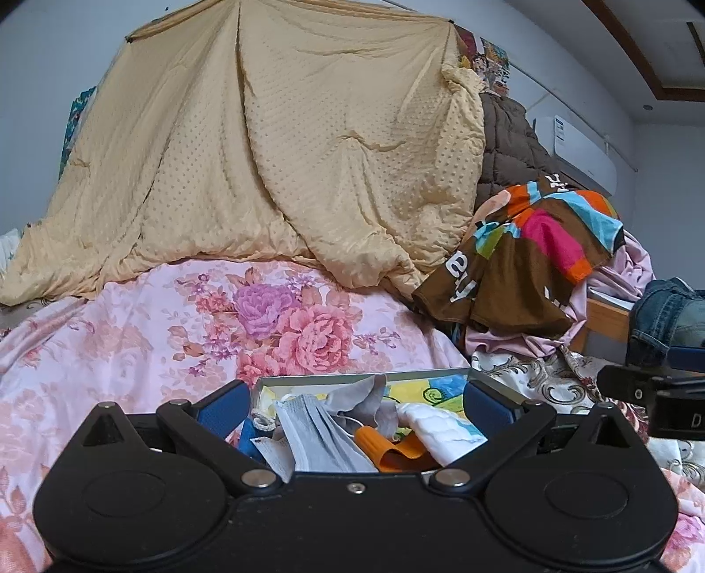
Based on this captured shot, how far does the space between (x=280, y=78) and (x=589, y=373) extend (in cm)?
108.0

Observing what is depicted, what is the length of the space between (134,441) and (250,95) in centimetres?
97.3

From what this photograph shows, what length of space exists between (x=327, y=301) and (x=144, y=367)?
0.368 meters

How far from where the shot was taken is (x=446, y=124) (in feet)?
2.490

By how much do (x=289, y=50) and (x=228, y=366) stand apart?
1.008 m

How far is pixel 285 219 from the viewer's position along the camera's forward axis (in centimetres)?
73.2

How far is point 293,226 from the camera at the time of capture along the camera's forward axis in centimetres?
72.0

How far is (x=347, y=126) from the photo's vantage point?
93.9cm

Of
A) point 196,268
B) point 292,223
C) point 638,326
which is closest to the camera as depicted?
point 638,326

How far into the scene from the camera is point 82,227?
0.584 m

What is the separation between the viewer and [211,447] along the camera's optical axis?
0.069 meters

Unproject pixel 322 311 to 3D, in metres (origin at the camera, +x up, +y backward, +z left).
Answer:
(-0.047, -0.623, 0.056)

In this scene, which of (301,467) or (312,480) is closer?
(312,480)

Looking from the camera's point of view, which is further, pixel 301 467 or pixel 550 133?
pixel 550 133

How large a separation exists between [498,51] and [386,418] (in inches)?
70.54

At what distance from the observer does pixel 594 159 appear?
4.723ft

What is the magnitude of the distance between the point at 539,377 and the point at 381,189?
0.644 m

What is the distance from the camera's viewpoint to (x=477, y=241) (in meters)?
0.695

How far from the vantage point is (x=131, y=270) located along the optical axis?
534 millimetres

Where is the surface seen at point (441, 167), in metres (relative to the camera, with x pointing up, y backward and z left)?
(0.293, -0.756, -0.216)

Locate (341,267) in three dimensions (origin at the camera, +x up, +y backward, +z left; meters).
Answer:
(0.037, -0.659, 0.023)

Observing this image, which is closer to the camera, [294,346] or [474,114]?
[294,346]

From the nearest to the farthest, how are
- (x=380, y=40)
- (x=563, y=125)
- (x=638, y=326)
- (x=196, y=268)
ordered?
(x=638, y=326) < (x=196, y=268) < (x=380, y=40) < (x=563, y=125)
